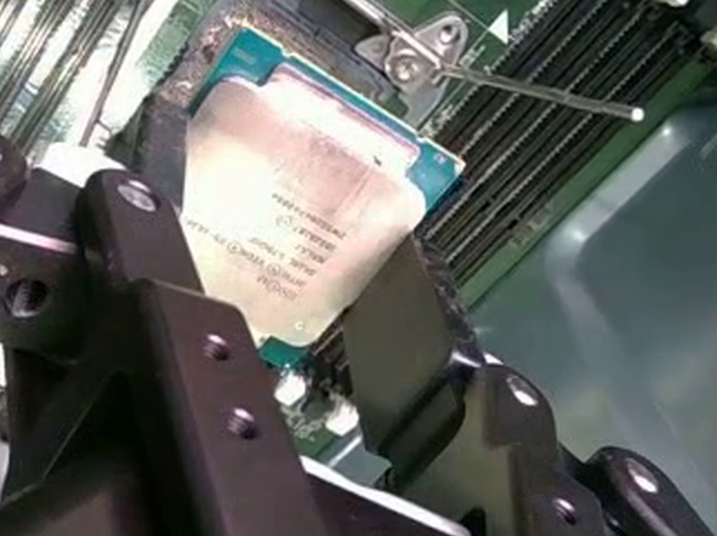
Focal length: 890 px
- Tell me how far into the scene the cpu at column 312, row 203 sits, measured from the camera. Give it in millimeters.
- 153 millimeters
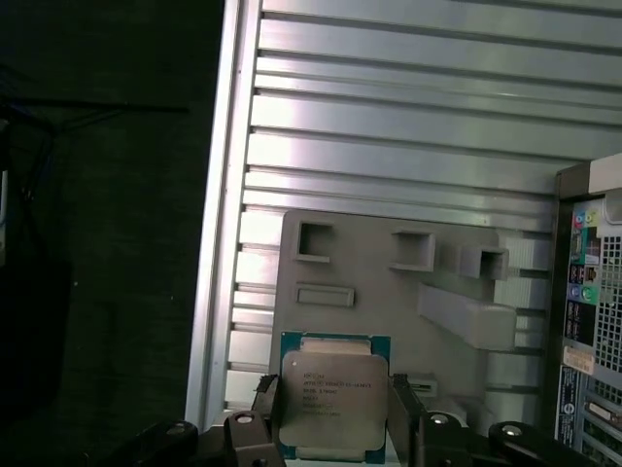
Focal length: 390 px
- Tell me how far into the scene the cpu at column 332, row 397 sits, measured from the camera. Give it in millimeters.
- 153 millimeters
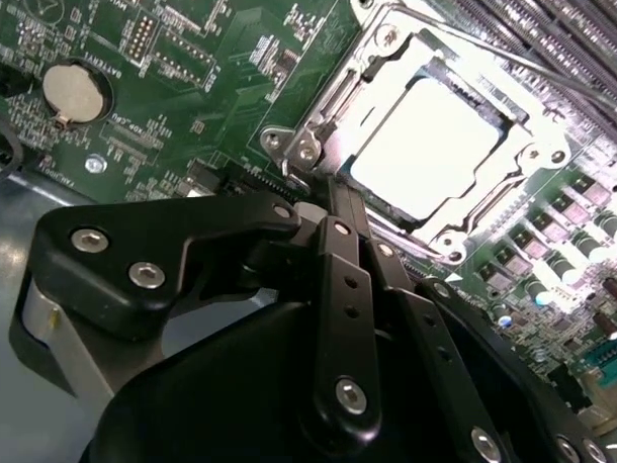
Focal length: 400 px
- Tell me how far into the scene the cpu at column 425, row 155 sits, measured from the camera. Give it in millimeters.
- 146 millimeters
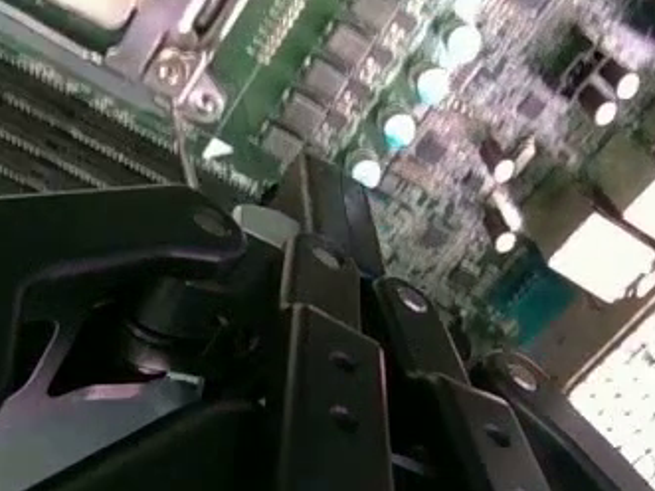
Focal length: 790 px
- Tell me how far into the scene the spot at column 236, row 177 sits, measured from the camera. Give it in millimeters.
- 217 millimeters
